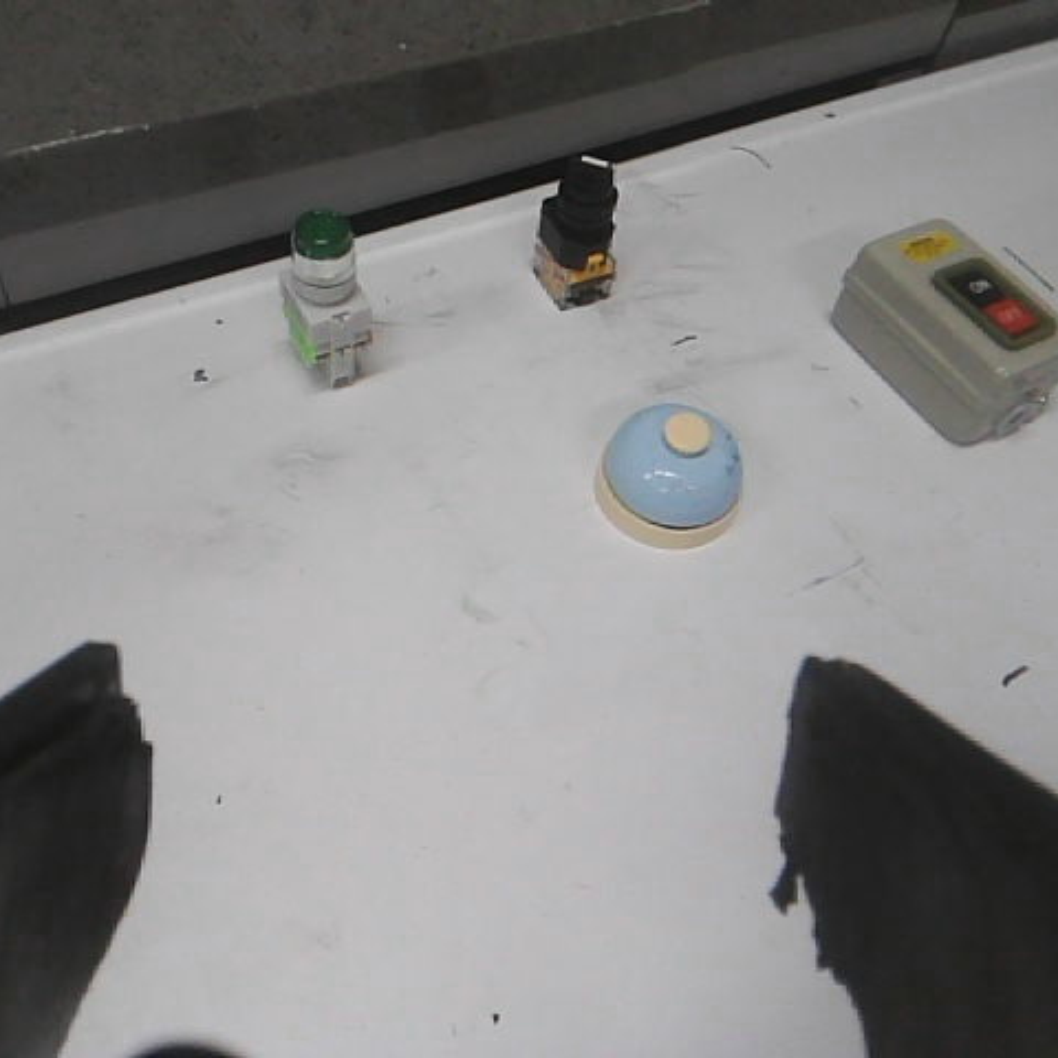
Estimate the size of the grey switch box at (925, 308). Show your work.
Physical size ≈ 10.9 cm
Endpoints: (860, 252), (1041, 409)
Apparent size = √((1041 - 860)² + (409 - 252)²) = 240 px
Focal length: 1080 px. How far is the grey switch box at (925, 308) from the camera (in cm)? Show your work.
Depth = focal length · physical size / apparent size = 1080 · 10.9 / 240 = 49.0 cm
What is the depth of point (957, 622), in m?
0.450
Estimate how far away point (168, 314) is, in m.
0.521
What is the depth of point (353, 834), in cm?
37.7
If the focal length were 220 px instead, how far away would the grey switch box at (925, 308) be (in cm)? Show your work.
Depth = focal length · physical size / apparent size = 220 · 10.9 / 240 = 10.0 cm
